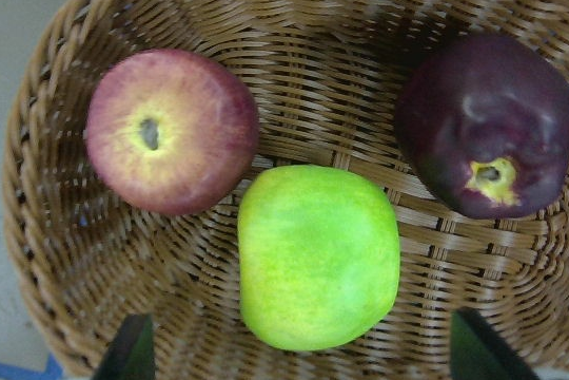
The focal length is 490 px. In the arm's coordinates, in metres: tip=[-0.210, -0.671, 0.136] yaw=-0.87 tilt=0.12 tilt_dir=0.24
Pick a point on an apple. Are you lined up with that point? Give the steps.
Apple: pixel (172, 140)
Going straight down, the gripper lands at: (288, 290)
Error right in the image ≈ -0.045 m
Error up in the image ≈ 0.061 m
Image right, in the arm's axes = (cos(yaw), sin(yaw)) = (cos(-0.87), sin(-0.87)) = (0.645, -0.764)
Image up, in the arm's axes = (-sin(yaw), cos(yaw)) = (0.764, 0.645)
Move = error right * image right + error up * image up = -0.045 * (0.645, -0.764) + 0.061 * (0.764, 0.645) = (0.018, 0.074) m
New position = tip + move = (-0.210, -0.671) + (0.018, 0.074) = (-0.192, -0.597) m
Length of the move = sqrt(0.018^2 + 0.074^2) = 0.076 m
Lined up (within 0.02 m)? 0.076 >= 0.02, so no
